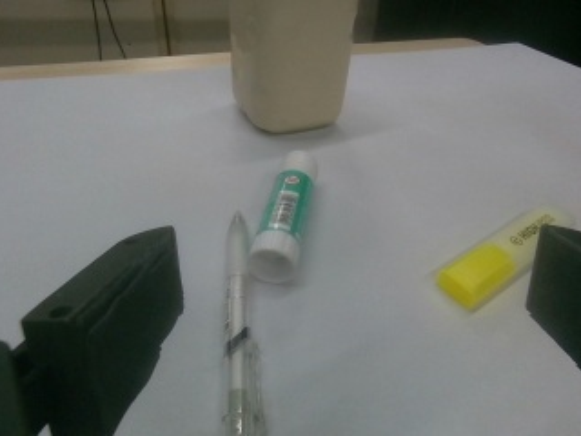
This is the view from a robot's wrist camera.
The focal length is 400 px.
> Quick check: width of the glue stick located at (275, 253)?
22 millimeters
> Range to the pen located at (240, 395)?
163 millimeters
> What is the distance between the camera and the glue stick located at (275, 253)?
196 millimeters
